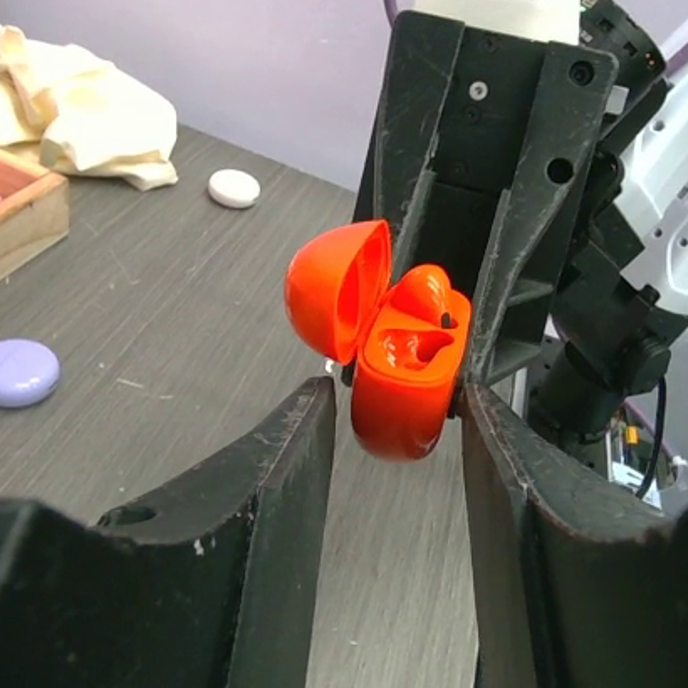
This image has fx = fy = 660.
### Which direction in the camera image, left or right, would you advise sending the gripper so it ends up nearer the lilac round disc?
left

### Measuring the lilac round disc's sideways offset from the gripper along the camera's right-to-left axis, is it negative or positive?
positive

